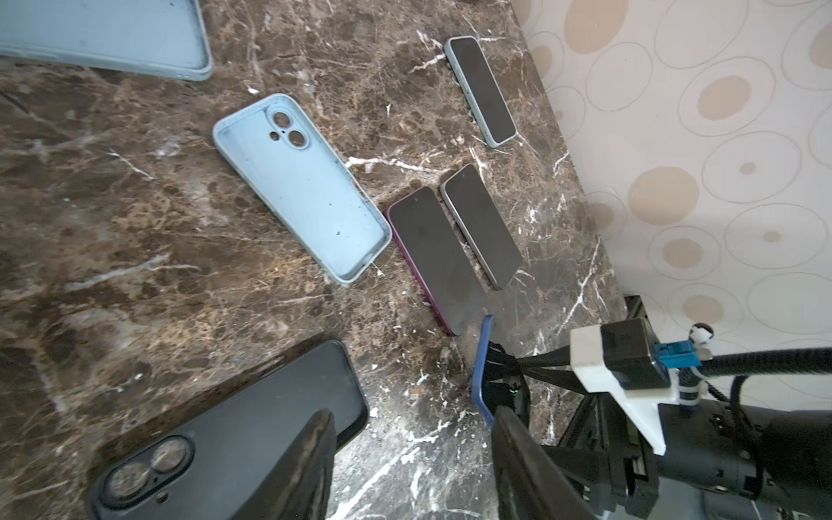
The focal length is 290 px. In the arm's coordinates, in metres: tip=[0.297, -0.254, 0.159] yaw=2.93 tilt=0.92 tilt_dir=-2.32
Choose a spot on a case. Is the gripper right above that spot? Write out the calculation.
Case: pixel (301, 181)
Where the gripper would land: (293, 387)
Error right in the picture: about -0.010 m (as if seen from straight overhead; perspective puts the point's pixel right of the landing spot)
Error up in the picture: about 0.152 m
Picture right, in the arm's axes = (cos(yaw), sin(yaw)) = (cos(2.93), sin(2.93)) = (-0.978, 0.210)
Picture up, in the arm's axes = (-sin(yaw), cos(yaw)) = (-0.210, -0.978)
Move = error right * picture right + error up * picture up = -0.010 * (-0.978, 0.210) + 0.152 * (-0.210, -0.978) = (-0.022, -0.151) m
Goal = tip + move = (0.297, -0.254) + (-0.022, -0.151) = (0.275, -0.405) m
Length of the move = sqrt((-0.022)^2 + (-0.151)^2) = 0.153 m
Lined up (within 0.02 m)? 0.153 >= 0.02, so no
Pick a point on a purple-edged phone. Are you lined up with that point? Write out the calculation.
Purple-edged phone: pixel (423, 232)
Where the gripper would land: (293, 387)
Error right in the picture: about 0.112 m
Error up in the picture: about 0.134 m
Picture right, in the arm's axes = (cos(yaw), sin(yaw)) = (cos(2.93), sin(2.93)) = (-0.978, 0.210)
Picture up, in the arm's axes = (-sin(yaw), cos(yaw)) = (-0.210, -0.978)
Move = error right * picture right + error up * picture up = 0.112 * (-0.978, 0.210) + 0.134 * (-0.210, -0.978) = (-0.138, -0.108) m
Goal = tip + move = (0.297, -0.254) + (-0.138, -0.108) = (0.159, -0.362) m
Length of the move = sqrt((-0.138)^2 + (-0.108)^2) = 0.175 m
Lined up (within 0.02 m)? 0.175 >= 0.02, so no
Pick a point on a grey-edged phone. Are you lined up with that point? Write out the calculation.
Grey-edged phone: pixel (469, 201)
Where the gripper would land: (293, 387)
Error right in the picture: about 0.182 m
Error up in the picture: about 0.185 m
Picture right, in the arm's axes = (cos(yaw), sin(yaw)) = (cos(2.93), sin(2.93)) = (-0.978, 0.210)
Picture up, in the arm's axes = (-sin(yaw), cos(yaw)) = (-0.210, -0.978)
Move = error right * picture right + error up * picture up = 0.182 * (-0.978, 0.210) + 0.185 * (-0.210, -0.978) = (-0.217, -0.143) m
Goal = tip + move = (0.297, -0.254) + (-0.217, -0.143) = (0.080, -0.397) m
Length of the move = sqrt((-0.217)^2 + (-0.143)^2) = 0.260 m
Lined up (within 0.02 m)? 0.260 >= 0.02, so no
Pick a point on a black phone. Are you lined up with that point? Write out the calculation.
Black phone: pixel (200, 470)
Where the gripper would land: (293, 387)
Error right in the picture: about -0.049 m
Error up in the picture: about -0.041 m
Picture right, in the arm's axes = (cos(yaw), sin(yaw)) = (cos(2.93), sin(2.93)) = (-0.978, 0.210)
Picture up, in the arm's axes = (-sin(yaw), cos(yaw)) = (-0.210, -0.978)
Move = error right * picture right + error up * picture up = -0.049 * (-0.978, 0.210) + (-0.041) * (-0.210, -0.978) = (0.057, 0.030) m
Goal = tip + move = (0.297, -0.254) + (0.057, 0.030) = (0.354, -0.224) m
Length of the move = sqrt(0.057^2 + 0.030^2) = 0.064 m
Lined up (within 0.02 m)? 0.064 >= 0.02, so no
